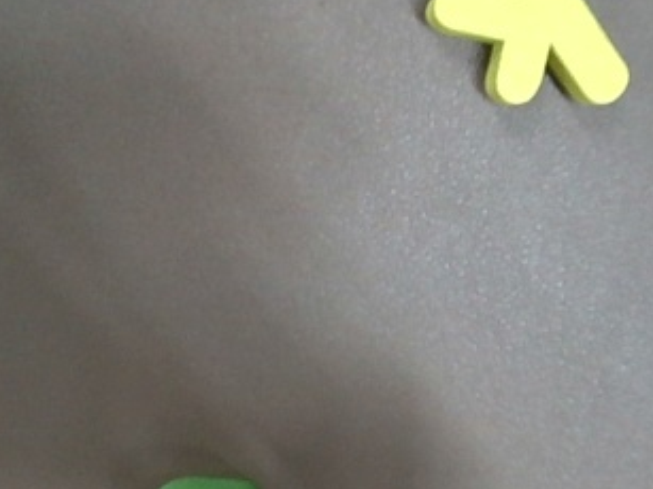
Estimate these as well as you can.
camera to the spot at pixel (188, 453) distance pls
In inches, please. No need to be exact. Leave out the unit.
6
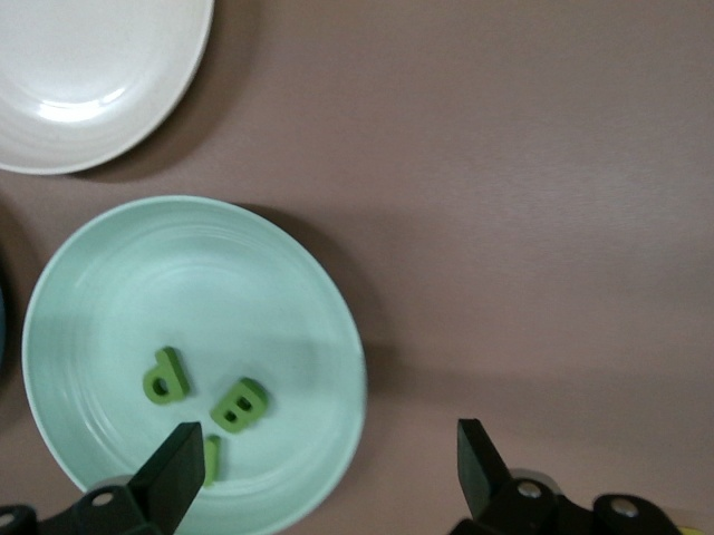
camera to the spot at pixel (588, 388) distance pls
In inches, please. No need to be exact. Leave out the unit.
9
